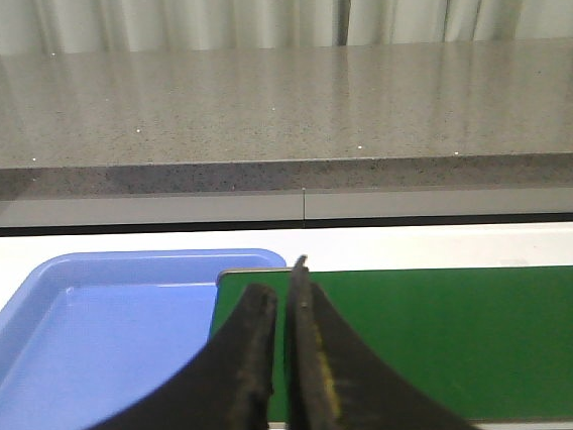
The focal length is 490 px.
When point column 220, row 39 and point column 544, row 221 are compared by distance to the camera, the closer is point column 544, row 221.
The scene depth at point column 294, row 13 is 110.8 cm.
Seen from the camera, point column 196, row 198 lies at a depth of 60.8 cm.
From the viewpoint of this photo, point column 342, row 157 is 58.1 cm away.
Seen from the camera, point column 448, row 110 lies at a depth of 72.4 cm.
The distance of point column 544, row 221 from point column 448, row 110 is about 20.8 cm.
The direct distance between point column 220, row 39 and point column 342, row 157 works out to 67.5 cm.
From the lens, point column 478, row 406 is about 31.0 cm away.
